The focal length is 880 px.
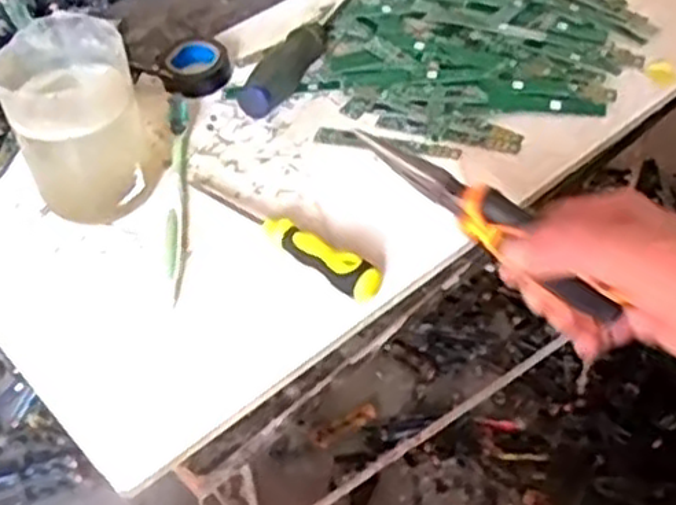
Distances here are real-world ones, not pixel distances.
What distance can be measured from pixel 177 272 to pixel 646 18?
399 millimetres

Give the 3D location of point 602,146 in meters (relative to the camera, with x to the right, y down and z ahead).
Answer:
(0.174, -0.070, 0.583)

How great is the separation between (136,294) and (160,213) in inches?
2.37

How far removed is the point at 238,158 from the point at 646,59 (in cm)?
29.8

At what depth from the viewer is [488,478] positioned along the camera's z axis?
0.89 metres

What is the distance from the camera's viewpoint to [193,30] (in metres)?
0.70

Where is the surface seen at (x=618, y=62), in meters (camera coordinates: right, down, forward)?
(0.199, -0.135, 0.627)

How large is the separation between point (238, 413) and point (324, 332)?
0.216ft

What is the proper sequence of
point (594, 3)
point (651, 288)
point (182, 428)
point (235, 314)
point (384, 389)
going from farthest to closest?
point (384, 389) → point (594, 3) → point (235, 314) → point (182, 428) → point (651, 288)

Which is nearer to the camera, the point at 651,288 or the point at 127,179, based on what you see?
the point at 651,288

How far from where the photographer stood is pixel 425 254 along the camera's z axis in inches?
19.70

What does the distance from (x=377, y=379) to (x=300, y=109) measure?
1.444 ft

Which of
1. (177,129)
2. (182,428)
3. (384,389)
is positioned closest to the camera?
(182,428)

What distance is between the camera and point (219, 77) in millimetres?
637

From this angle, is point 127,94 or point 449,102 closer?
point 127,94

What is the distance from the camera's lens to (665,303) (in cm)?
38.2

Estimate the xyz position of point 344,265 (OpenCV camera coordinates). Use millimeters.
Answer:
(3, 7, 490)

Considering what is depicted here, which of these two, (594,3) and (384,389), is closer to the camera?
(594,3)

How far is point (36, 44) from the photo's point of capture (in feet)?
1.69

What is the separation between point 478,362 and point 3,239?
0.57 metres

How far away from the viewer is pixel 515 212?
42.0 cm

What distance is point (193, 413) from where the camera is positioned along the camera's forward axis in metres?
0.46

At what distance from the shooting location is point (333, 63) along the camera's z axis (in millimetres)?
636
